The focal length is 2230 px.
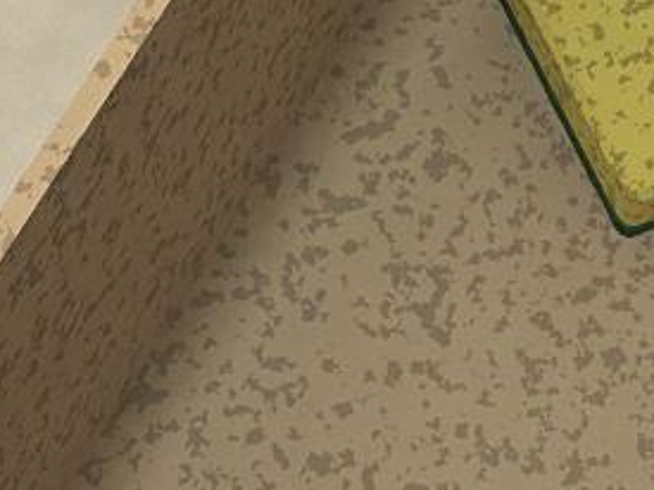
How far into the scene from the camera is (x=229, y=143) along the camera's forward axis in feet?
1.486

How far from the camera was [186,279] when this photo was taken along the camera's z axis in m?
0.473

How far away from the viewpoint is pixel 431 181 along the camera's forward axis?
48.8 cm

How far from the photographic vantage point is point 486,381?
472mm

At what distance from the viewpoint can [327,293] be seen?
1.576 ft

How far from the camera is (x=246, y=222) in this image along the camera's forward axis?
0.487m

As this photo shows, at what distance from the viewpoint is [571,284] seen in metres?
0.479

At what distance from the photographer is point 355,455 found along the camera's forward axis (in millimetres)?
468

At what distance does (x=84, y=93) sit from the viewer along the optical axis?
37.0 cm
